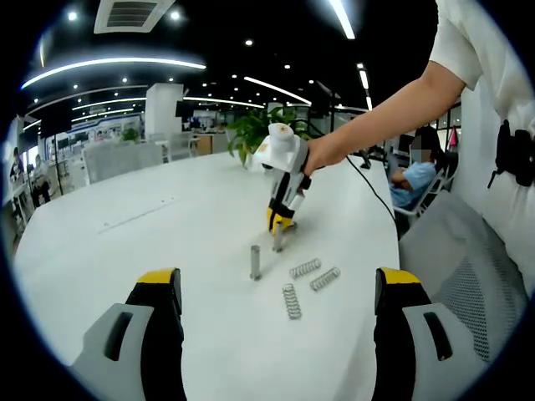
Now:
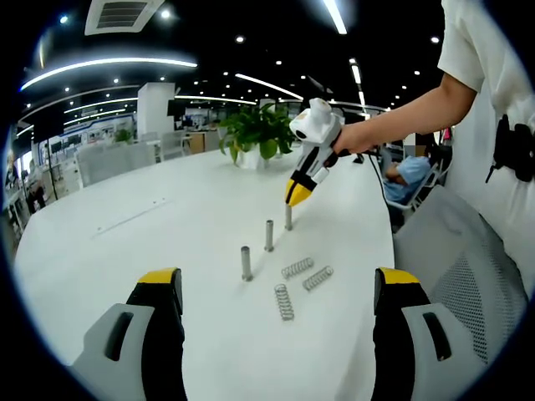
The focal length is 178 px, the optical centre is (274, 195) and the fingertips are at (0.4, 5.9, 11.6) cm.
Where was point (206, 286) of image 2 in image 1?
[213, 284]
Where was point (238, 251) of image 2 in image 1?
[247, 251]
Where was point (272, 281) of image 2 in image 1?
[280, 281]
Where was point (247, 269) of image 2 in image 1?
[256, 268]
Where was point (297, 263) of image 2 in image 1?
[305, 264]
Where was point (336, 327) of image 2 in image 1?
[341, 327]
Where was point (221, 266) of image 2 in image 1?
[229, 265]
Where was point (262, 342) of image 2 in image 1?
[268, 340]
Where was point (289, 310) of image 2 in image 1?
[296, 309]
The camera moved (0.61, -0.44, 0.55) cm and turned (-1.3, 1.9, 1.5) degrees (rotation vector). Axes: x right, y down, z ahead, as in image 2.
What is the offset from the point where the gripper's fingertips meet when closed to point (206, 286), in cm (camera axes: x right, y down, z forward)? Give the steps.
In image 1: (213, 284)
Lens distortion: too large to triangulate
Estimated depth ≈ 21.7 cm
Right of the camera ≈ -9.7 cm
Down from the camera ≈ 13.0 cm
From the fingertips = (right, down, depth) − fingertips = (-9.7, 13.0, 21.7) − (0.4, 5.9, 11.6) = (-10.1, 7.1, 10.1) cm
Would the fingertips close on that exact spot? no
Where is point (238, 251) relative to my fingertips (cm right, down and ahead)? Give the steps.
In image 1: (247, 251)
Lens distortion: small
With the camera's turn undone = (247, 251) rotated by (1.3, -1.9, -1.5) degrees = (243, 248)
Shift in x = 243 − 238 = 5 px, too small to triangulate
Estimated depth ≈ 29.5 cm
Right of the camera ≈ -6.3 cm
Down from the camera ≈ 9.9 cm
From the fingertips = (right, down, depth) − fingertips = (-6.3, 9.9, 29.5) − (0.4, 5.9, 11.6) = (-6.7, 4.0, 17.9) cm
Would the fingertips close on that exact spot? no
